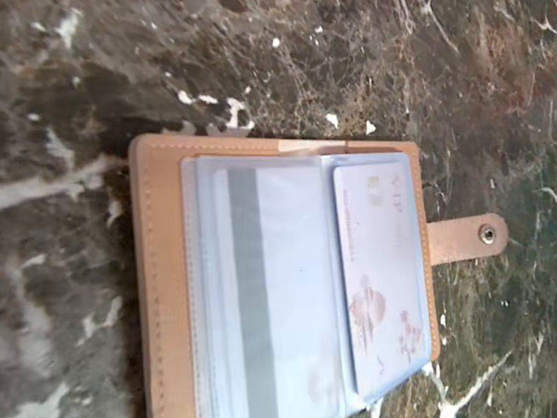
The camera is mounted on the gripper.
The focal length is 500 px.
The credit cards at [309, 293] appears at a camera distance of 0.186 m.
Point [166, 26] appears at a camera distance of 0.162 m.
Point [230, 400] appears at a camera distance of 0.159 m.
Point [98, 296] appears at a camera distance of 0.144 m.
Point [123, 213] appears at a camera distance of 0.149 m.
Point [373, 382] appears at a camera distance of 0.208 m.
